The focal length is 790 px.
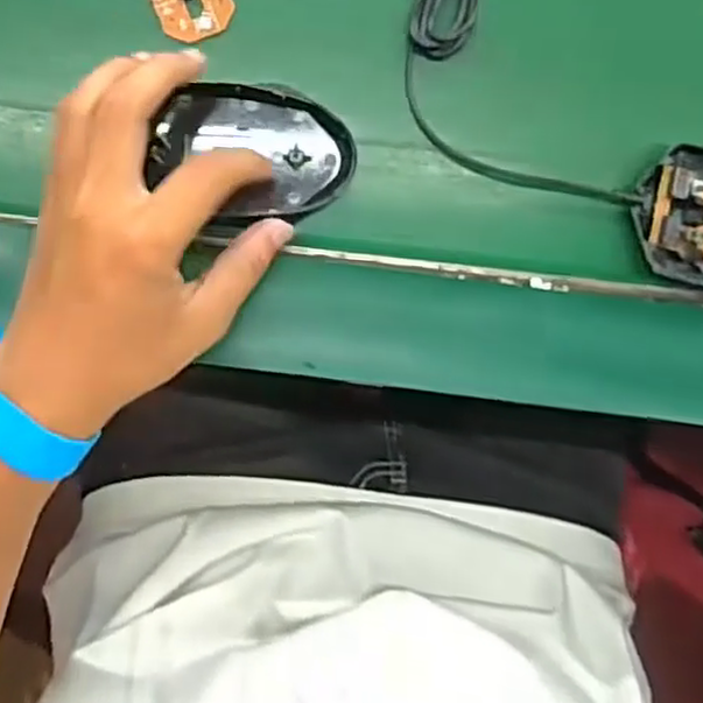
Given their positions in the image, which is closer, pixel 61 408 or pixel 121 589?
pixel 61 408

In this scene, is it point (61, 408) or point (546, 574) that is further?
point (546, 574)

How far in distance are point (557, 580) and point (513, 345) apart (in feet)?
0.614

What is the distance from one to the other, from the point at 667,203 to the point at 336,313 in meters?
0.154

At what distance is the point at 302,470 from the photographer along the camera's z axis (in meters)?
0.519

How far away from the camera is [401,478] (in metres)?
0.512

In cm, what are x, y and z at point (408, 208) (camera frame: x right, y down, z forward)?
(2.5, -6.9, 36.7)

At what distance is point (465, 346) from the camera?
1.224ft

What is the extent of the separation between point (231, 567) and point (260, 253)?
21.3cm

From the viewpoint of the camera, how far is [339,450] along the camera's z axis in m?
0.522

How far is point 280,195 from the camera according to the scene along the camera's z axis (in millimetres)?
354

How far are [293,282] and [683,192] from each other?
0.176m

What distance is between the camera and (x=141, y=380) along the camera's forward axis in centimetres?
31.5

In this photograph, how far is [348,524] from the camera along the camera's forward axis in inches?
18.65

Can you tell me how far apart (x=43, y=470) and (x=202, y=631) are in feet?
0.610

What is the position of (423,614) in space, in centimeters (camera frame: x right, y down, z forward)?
(3.2, 12.6, 44.9)

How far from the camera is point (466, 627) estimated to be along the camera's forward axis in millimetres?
442

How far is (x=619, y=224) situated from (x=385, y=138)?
0.111m

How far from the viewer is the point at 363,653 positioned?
0.447 meters

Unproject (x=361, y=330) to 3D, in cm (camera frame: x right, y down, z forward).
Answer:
(0.3, -1.3, 36.6)
